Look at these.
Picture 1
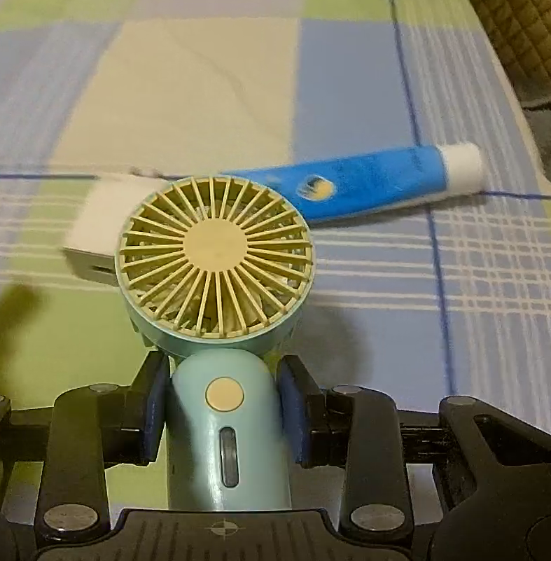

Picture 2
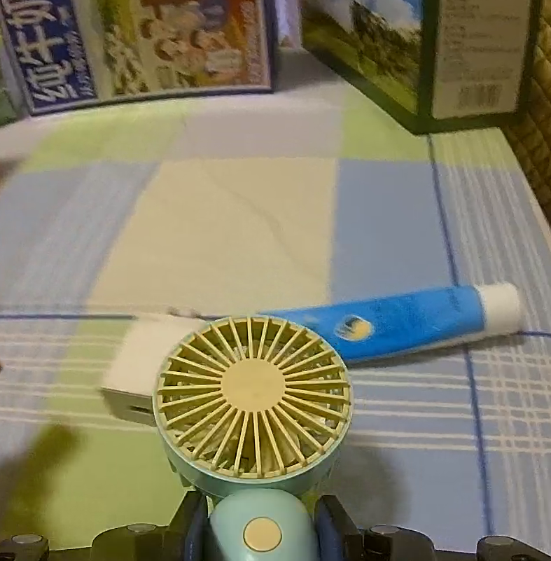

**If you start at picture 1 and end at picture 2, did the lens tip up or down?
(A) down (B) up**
B

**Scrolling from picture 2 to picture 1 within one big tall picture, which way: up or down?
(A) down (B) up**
A

